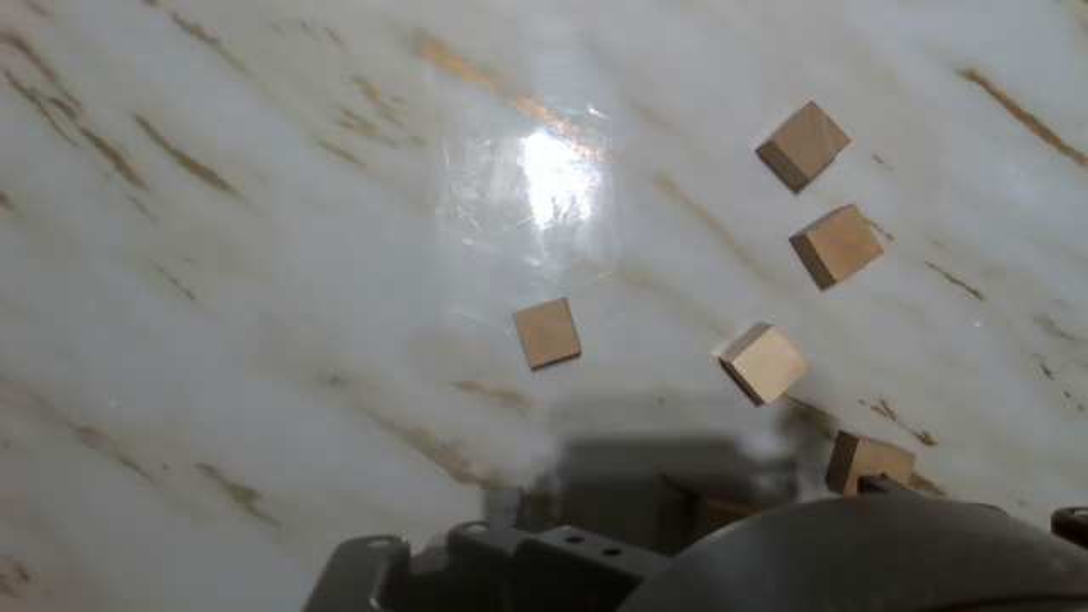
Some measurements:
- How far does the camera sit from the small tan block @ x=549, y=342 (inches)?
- It's about 15.6 inches away.
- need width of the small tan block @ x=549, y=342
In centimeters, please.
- Probably around 2.8 centimeters.
